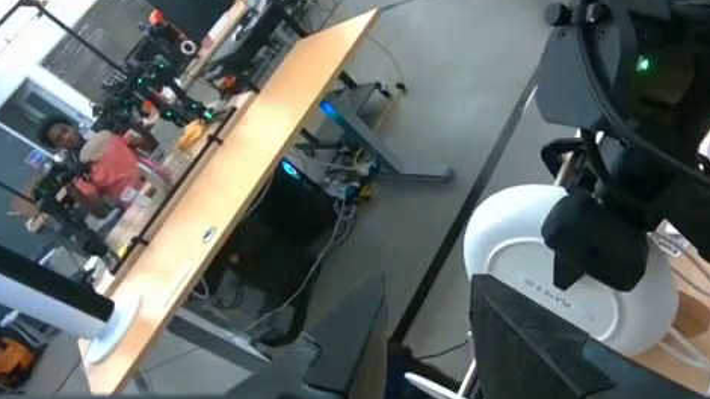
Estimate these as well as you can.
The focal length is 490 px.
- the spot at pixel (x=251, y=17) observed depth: 277 cm
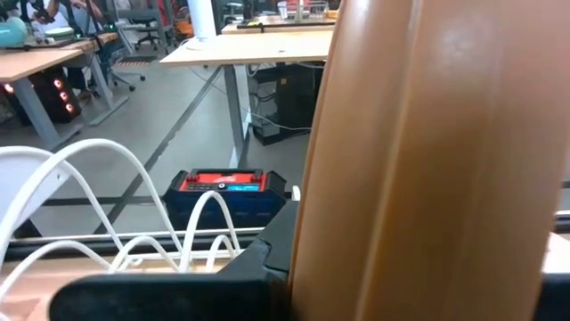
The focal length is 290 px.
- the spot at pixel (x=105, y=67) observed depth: 291 cm
